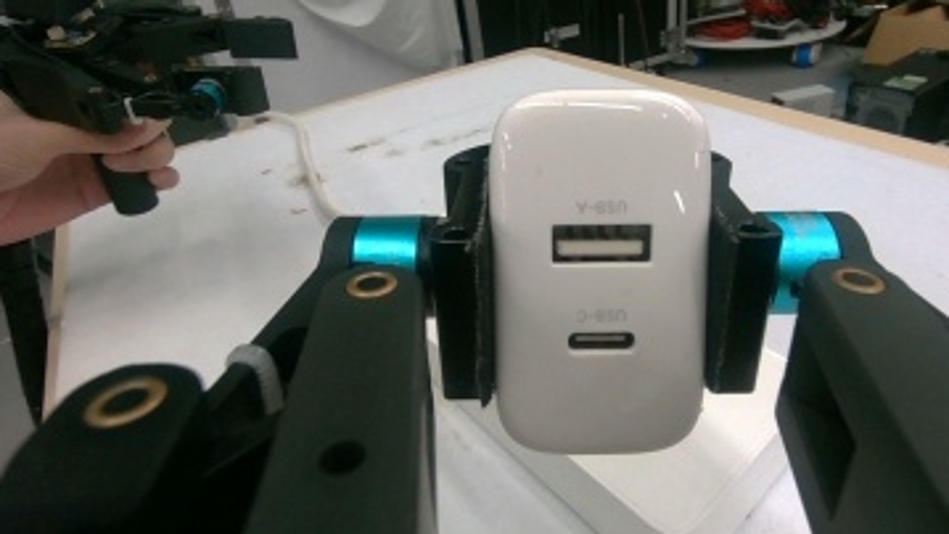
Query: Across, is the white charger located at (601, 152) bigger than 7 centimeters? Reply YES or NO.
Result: NO
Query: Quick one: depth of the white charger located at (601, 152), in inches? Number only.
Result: 3.7
